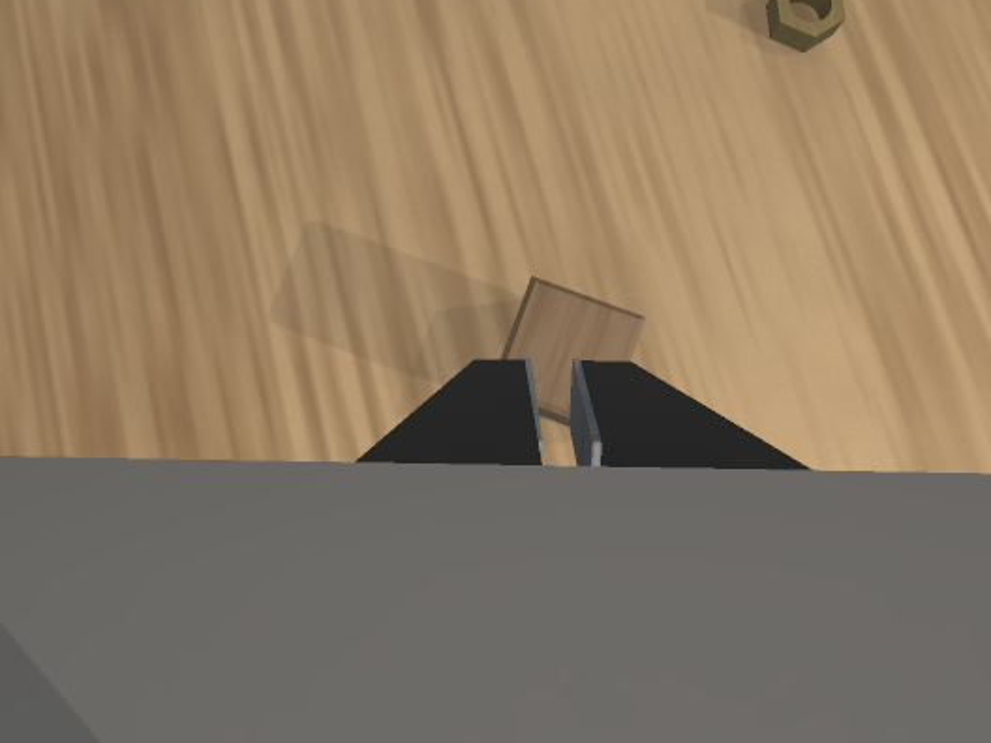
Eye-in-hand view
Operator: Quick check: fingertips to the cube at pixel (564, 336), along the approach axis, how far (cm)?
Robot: 5.7 centimetres
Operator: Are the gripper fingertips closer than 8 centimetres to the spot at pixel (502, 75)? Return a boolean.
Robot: false
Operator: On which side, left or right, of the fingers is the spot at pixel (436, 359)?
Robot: left
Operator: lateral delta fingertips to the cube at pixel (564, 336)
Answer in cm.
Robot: right: 0.7 centimetres
